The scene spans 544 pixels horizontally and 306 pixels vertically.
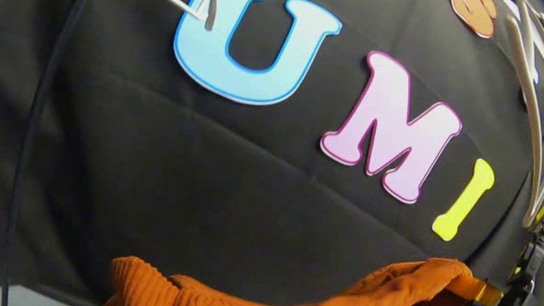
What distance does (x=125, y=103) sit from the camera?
23.46 inches

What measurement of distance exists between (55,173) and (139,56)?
0.425 m

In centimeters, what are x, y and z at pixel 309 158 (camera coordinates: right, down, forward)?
(9.0, 1.3, 68.9)

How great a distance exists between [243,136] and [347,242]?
43.0 cm

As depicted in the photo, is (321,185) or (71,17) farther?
(321,185)

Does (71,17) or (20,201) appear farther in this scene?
(20,201)

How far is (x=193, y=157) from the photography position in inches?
25.83

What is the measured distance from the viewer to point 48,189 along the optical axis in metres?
0.638

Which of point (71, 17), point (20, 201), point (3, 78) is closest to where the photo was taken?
point (71, 17)

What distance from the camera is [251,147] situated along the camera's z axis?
26.24 inches

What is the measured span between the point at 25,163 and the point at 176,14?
46.5 cm

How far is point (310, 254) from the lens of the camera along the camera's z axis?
2.500 ft

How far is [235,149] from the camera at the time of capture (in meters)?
0.663

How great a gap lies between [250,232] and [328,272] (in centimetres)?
28.1

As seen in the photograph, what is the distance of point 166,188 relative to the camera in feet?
2.199

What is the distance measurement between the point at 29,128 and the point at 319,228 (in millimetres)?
685

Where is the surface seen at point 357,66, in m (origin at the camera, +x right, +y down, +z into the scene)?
(0.215, -0.222, 0.646)

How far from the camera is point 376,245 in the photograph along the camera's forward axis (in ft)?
2.538

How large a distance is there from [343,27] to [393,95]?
20.8cm

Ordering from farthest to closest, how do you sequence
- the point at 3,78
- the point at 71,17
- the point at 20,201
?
the point at 20,201, the point at 3,78, the point at 71,17

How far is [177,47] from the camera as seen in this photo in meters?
0.578

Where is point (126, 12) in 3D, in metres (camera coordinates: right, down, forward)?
(-0.285, -0.368, 0.534)
